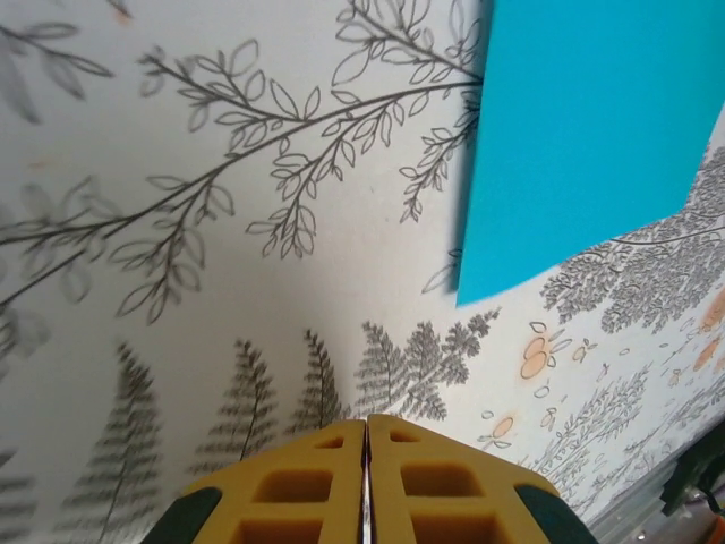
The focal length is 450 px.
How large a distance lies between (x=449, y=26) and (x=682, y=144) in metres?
0.092

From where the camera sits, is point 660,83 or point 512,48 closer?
point 512,48

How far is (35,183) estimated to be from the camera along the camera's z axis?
2.00 inches

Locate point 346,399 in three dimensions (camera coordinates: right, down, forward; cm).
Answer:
(-0.3, 2.7, 9.6)

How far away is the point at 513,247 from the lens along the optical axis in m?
0.102

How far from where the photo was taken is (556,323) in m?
0.131

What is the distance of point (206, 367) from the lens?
0.074 meters

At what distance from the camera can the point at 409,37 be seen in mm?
67

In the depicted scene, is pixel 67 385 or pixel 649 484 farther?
pixel 649 484

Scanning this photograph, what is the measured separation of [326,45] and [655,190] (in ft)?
0.362

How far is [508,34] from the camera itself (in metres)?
0.075

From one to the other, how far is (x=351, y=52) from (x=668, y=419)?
11.39 inches

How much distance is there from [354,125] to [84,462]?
0.068 m

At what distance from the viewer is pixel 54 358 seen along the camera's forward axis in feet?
0.198

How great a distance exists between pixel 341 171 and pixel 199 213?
0.023m

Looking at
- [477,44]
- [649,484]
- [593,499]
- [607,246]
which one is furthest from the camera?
[649,484]

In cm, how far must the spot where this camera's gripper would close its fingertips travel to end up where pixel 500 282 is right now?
4.7

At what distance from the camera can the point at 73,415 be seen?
65 millimetres

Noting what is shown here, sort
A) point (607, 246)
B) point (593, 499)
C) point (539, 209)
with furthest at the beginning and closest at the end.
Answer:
1. point (593, 499)
2. point (607, 246)
3. point (539, 209)

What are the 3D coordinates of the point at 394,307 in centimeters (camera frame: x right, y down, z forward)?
(0.8, 0.7, 9.1)

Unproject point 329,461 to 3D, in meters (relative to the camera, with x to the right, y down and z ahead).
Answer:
(-0.005, 0.031, 0.072)

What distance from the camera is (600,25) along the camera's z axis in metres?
0.085

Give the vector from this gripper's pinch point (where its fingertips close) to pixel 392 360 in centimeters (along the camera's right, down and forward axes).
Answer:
(0.6, -1.5, 0.5)

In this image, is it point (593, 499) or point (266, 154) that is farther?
point (593, 499)

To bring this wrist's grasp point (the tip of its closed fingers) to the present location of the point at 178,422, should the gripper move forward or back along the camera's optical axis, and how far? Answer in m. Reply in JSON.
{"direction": "back", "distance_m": 0.018}

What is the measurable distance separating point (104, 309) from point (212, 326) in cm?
1.6

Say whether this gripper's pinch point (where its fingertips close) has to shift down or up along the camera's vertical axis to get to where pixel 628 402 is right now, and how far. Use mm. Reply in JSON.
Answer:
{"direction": "down", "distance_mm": 24}
